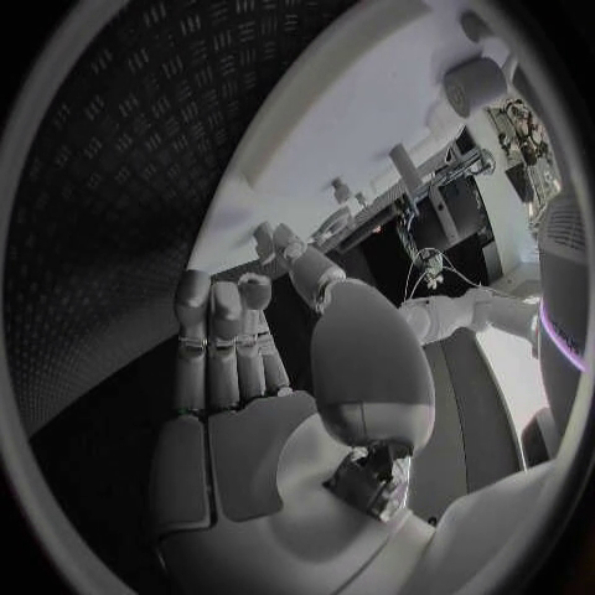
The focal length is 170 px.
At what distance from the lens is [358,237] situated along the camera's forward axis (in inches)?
59.93

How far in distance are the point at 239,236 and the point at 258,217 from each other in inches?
0.82

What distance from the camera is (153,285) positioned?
108 millimetres

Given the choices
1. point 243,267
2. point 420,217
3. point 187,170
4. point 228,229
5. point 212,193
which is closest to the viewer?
point 187,170

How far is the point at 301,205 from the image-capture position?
0.156 m

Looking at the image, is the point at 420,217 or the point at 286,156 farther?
the point at 420,217

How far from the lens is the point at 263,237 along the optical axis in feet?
0.443

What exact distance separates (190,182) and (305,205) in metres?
0.119

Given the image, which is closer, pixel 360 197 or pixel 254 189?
pixel 254 189

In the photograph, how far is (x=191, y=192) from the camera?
72 millimetres

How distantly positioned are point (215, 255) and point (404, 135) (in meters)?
0.184

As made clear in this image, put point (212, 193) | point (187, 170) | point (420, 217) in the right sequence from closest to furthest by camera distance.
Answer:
point (187, 170) → point (212, 193) → point (420, 217)

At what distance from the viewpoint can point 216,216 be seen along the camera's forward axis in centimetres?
9.0

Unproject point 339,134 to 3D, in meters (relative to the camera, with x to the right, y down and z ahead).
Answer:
(0.024, -0.068, 0.069)

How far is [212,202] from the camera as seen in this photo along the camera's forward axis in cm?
8.4

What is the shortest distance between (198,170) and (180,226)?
34mm

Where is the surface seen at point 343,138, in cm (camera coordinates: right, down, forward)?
(2.8, -7.0, 7.4)

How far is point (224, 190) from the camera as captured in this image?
78 mm

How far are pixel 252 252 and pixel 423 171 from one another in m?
0.541

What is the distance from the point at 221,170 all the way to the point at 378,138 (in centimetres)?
10.4

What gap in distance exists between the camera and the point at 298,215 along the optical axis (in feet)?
0.573

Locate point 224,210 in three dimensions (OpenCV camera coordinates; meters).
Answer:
(-0.041, -0.042, 0.091)
